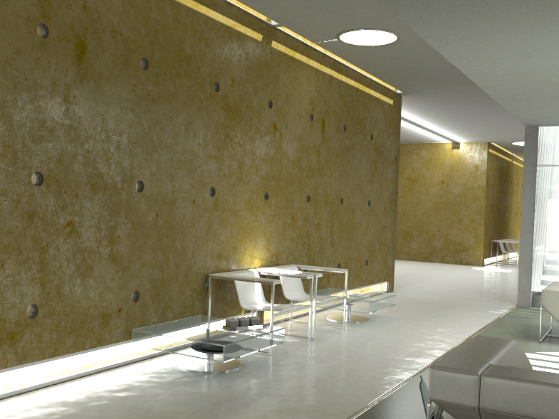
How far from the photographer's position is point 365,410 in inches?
164

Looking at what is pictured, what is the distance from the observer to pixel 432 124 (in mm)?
13773

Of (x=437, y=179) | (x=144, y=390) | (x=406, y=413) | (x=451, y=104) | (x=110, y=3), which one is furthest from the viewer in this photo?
(x=437, y=179)

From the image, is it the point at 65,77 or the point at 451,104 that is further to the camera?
the point at 451,104

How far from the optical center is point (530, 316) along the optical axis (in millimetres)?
8479

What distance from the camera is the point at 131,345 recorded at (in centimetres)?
507

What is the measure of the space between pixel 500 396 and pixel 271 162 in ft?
14.5

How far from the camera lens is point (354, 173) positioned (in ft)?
29.4

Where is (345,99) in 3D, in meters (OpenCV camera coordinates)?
(0.90, -1.51, 8.62)

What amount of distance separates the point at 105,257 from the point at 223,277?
1338 mm

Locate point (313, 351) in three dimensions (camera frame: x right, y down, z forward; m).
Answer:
(0.32, 1.32, 5.85)

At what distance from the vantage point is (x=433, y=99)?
10803 millimetres

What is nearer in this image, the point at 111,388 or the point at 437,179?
the point at 111,388

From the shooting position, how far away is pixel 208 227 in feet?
19.7

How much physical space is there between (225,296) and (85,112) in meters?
2.45

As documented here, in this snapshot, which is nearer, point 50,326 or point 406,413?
point 406,413

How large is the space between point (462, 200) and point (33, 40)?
14.3 metres

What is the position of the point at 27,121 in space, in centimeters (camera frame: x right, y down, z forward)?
(-167, -58, 422)

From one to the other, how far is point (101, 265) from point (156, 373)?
3.07ft

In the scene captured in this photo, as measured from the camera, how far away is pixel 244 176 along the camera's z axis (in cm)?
651

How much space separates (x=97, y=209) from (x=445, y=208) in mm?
13656

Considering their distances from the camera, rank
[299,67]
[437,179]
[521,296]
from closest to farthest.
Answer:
[299,67]
[521,296]
[437,179]

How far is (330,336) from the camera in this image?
21.6 feet
